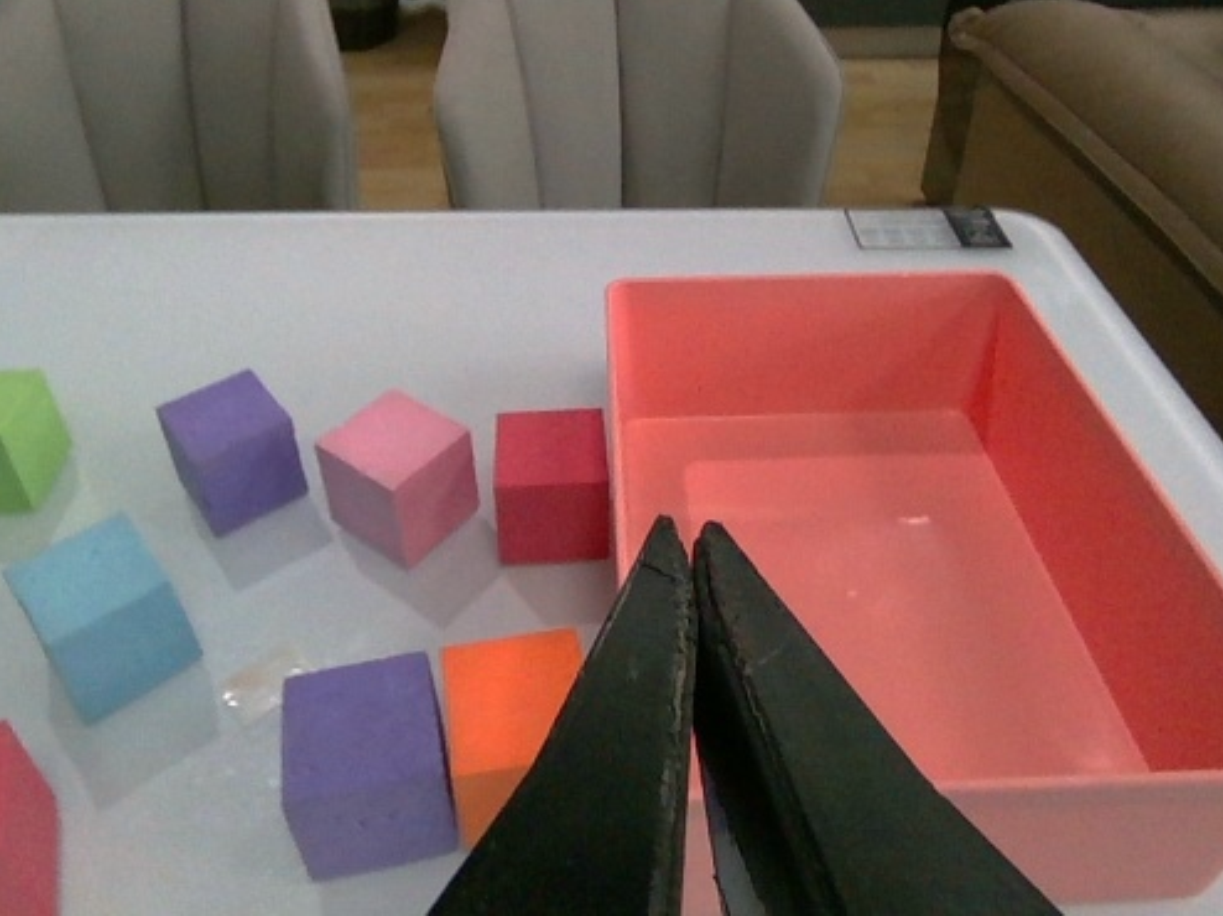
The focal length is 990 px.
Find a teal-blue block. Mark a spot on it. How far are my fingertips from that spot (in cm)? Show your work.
Where the fingertips would meet: pixel (684, 555), depth ≈ 10.0 cm
Teal-blue block: pixel (102, 615), depth ≈ 44.0 cm
Ahead = object depth - fingertip depth = 44.0 - 10.0 = 34.0 cm
Right of the fingertips ≈ -23.5 cm
Down from the fingertips ≈ 10.4 cm
Straight-line distance = sqrt(ahead^2 + right^2 + down^2) = sqrt(34.0^2 + (-23.5)^2 + 10.4^2) = 42.6 cm
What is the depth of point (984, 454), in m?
0.61
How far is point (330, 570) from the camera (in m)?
0.55
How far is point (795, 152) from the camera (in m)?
1.11
